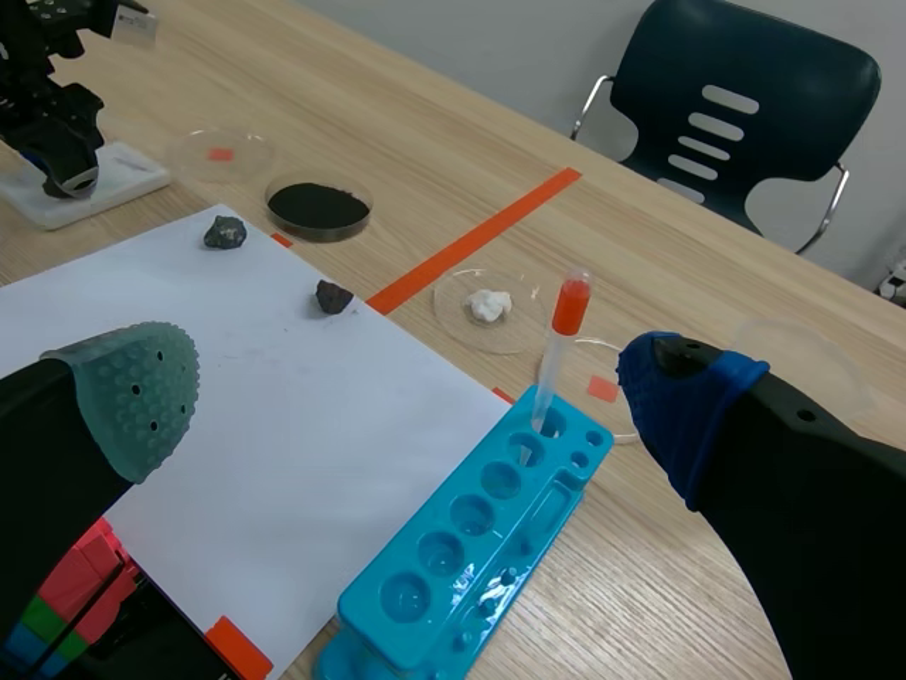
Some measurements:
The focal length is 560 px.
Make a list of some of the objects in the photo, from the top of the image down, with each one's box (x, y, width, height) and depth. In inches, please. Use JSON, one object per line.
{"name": "dark blue chair", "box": [570, 0, 311, 254], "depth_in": 41.2}
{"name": "clear petri dish", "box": [167, 128, 109, 56], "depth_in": 19.4}
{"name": "petri dish with black powder", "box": [266, 171, 108, 71], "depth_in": 18.2}
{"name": "white paper sheet", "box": [0, 207, 507, 472], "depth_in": 12.6}
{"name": "black rock", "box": [204, 217, 44, 32], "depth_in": 15.9}
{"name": "test tube with orange cap", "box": [532, 268, 61, 168], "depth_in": 8.3}
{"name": "clear petri dish", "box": [433, 269, 115, 85], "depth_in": 16.5}
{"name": "black rock", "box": [316, 280, 38, 34], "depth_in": 15.0}
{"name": "white powder clump", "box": [466, 289, 46, 34], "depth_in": 16.1}
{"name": "clear petri dish", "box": [732, 319, 141, 103], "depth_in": 18.1}
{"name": "clear petri dish", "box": [558, 336, 80, 109], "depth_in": 16.0}
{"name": "blue test tube rack", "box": [316, 387, 297, 293], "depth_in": 8.0}

